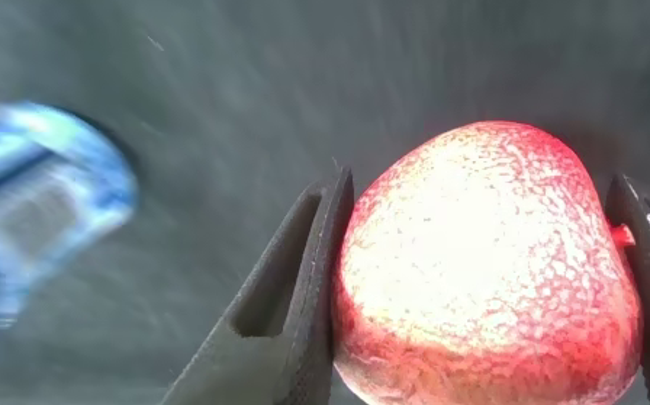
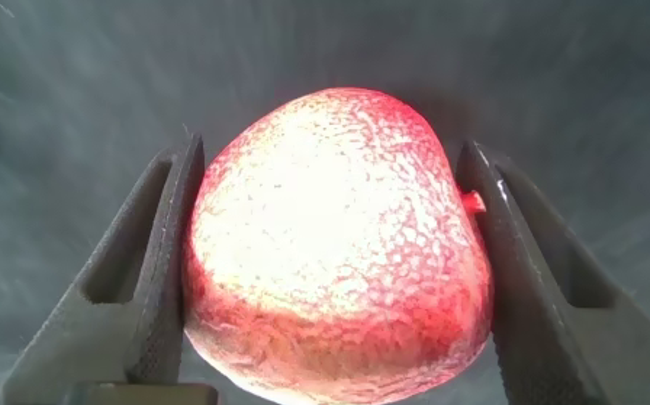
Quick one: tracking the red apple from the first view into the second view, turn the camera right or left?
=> left
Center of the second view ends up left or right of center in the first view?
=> right
